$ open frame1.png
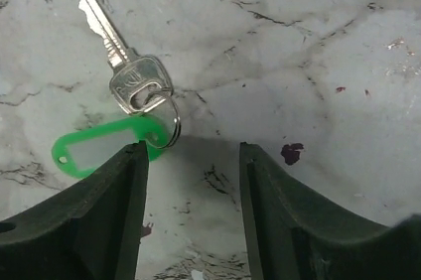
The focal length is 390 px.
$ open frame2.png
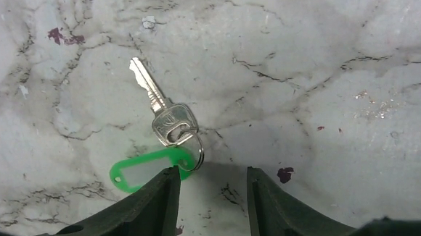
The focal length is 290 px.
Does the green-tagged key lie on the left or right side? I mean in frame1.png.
Left

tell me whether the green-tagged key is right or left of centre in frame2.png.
Left

